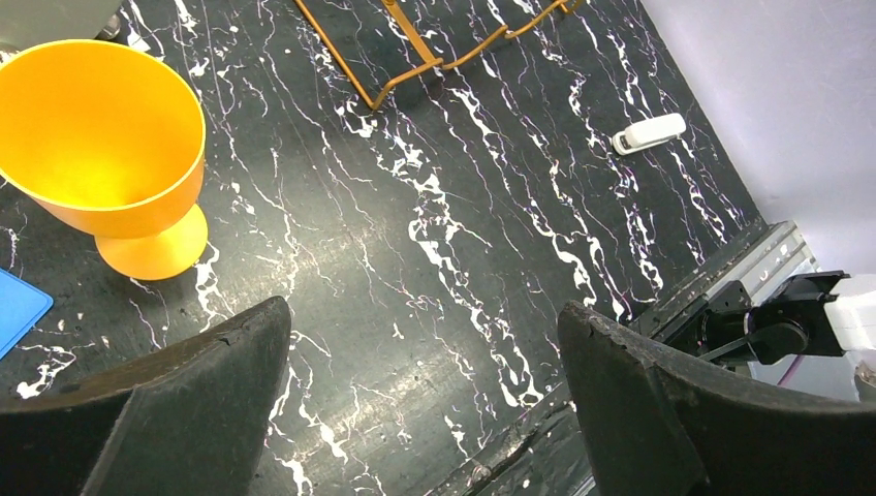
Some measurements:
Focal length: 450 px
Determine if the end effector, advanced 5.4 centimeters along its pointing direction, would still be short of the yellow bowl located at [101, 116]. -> Yes
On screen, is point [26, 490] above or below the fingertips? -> Below
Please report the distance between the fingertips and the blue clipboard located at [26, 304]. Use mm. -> Approx. 307 millimeters
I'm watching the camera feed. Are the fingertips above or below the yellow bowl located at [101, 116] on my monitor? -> Below
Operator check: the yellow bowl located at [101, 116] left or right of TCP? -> Left
